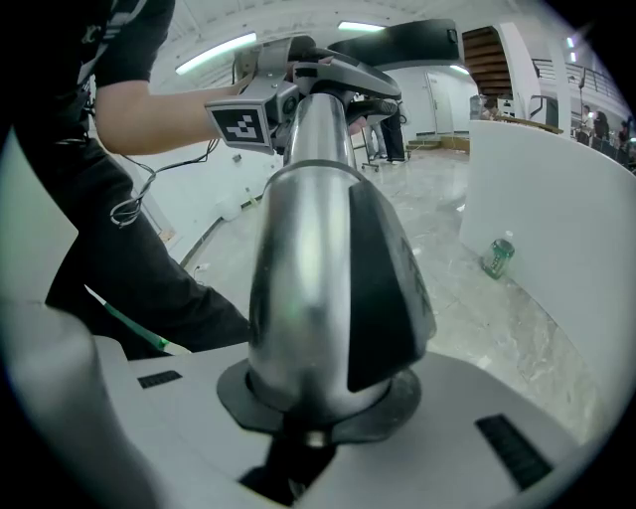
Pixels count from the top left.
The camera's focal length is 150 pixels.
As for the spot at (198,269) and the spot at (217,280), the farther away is the spot at (198,269).
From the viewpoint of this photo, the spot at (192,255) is 215.9 centimeters away.
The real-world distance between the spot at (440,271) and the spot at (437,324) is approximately 26.1 centimeters.
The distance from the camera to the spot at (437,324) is 43.3 centimeters.
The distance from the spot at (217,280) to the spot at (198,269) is 69.5 centimeters.
